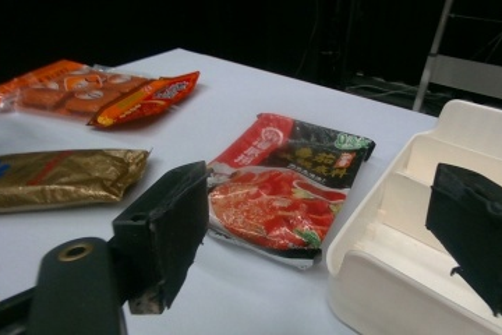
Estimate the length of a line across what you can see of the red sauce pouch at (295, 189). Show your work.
Real size ≈ 13.5 cm
Opposite edges: (215, 159), (340, 206)
Apparent size = √((340 − 215)² + (206 − 159)²) = 134 px
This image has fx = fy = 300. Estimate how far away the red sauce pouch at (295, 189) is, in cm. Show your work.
Distance from the camera = focal length × real size ÷ apparent size = 300 × 13.5 ÷ 134 = 30.2 cm
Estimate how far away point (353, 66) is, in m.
2.311
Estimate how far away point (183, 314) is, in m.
0.214
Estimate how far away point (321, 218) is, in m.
0.254
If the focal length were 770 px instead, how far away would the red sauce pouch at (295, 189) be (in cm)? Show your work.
Distance from the camera = focal length × real size ÷ apparent size = 770 × 13.5 ÷ 134 = 77.6 cm
